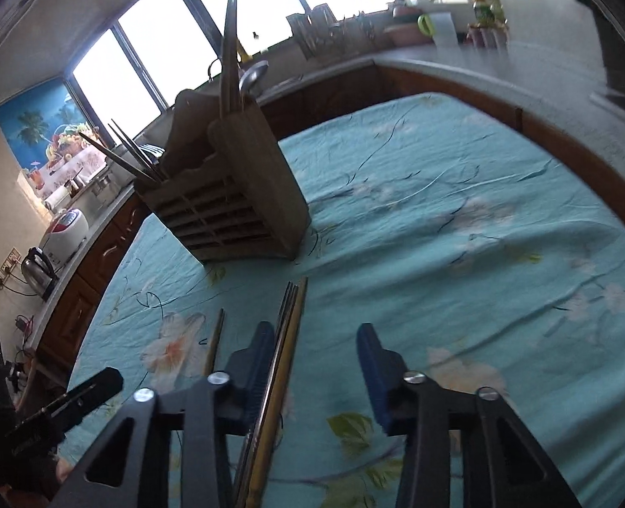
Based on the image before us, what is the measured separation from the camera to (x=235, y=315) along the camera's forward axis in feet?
0.718

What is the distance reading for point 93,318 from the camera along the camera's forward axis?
0.372 m

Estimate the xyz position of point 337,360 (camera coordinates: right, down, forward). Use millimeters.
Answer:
(16, 67, 153)

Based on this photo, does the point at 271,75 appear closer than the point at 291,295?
No

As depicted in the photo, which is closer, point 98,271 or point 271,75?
point 98,271

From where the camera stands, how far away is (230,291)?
0.245m

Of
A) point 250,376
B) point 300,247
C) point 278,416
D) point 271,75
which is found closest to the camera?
point 250,376

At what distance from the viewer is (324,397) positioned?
13.9 cm

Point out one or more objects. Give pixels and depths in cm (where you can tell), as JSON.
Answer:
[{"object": "white rice cooker", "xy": [66, 232]}, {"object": "kettle", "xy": [38, 268]}, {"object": "metal spoon", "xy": [252, 76], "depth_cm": 18.2}]

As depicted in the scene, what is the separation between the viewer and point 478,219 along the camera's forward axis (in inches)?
6.91

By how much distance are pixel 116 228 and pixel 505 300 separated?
146.5 centimetres

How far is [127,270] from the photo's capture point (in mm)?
430

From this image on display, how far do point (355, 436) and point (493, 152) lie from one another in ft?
0.991

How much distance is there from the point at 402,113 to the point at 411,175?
0.221m

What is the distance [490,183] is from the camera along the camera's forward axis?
7.68 inches

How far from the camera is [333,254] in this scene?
220mm

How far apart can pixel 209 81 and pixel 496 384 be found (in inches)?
76.79

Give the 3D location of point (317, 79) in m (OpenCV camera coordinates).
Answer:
(0.020, -0.782, 0.974)
